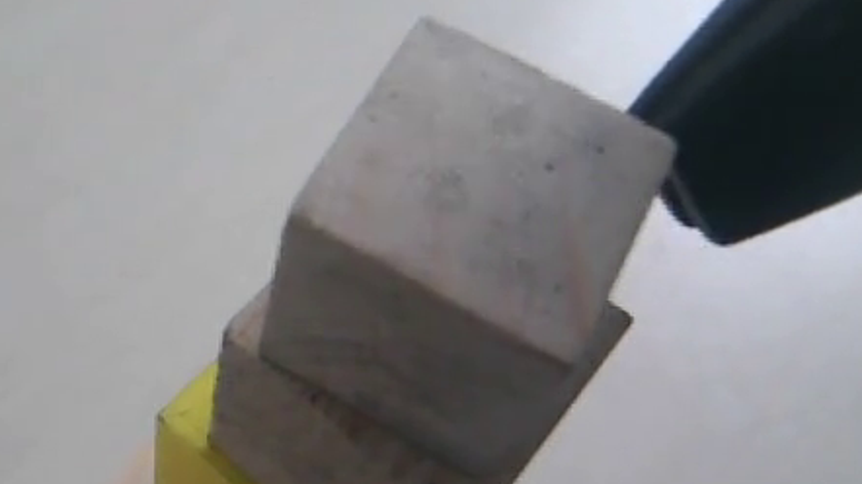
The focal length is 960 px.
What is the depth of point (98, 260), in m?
0.37
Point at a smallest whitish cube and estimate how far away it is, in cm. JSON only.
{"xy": [461, 231], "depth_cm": 11.5}
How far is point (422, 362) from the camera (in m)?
0.12
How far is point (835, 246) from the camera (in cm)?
42.7
